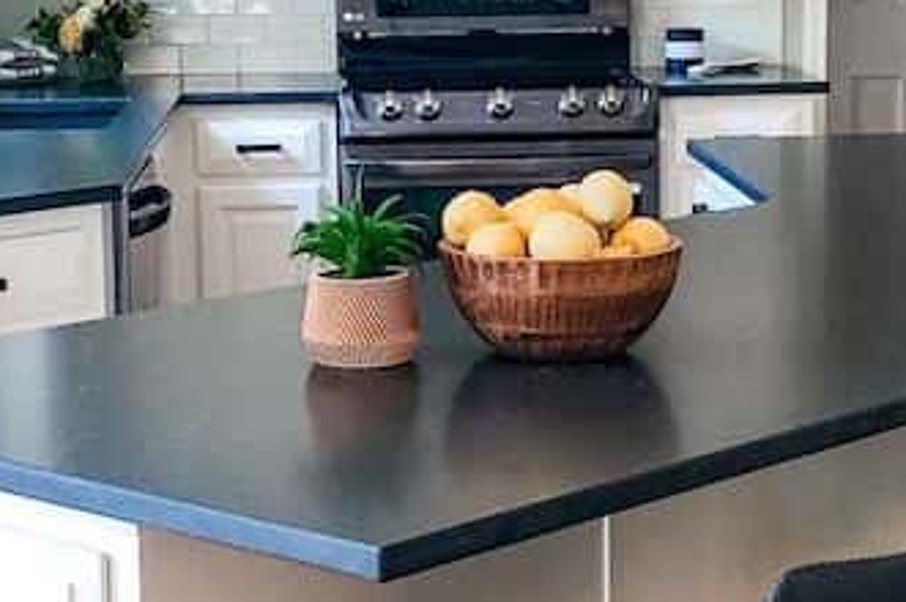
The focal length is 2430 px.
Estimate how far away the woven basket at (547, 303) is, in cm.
249.4
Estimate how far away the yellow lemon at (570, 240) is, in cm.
248.4
